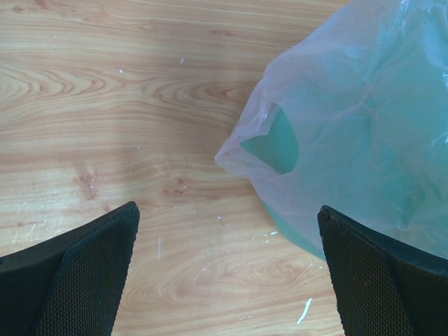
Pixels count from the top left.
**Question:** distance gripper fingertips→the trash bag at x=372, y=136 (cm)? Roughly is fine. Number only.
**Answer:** 7

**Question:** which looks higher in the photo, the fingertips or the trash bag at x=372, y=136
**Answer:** the trash bag at x=372, y=136

